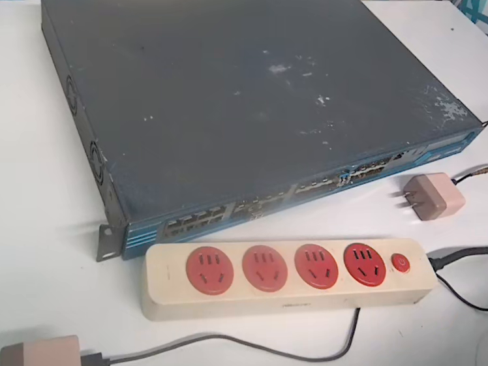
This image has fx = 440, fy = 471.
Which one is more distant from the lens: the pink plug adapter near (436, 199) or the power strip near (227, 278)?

the pink plug adapter

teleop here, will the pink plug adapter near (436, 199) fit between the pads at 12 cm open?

yep

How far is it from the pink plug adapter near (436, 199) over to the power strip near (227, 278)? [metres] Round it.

0.25 m

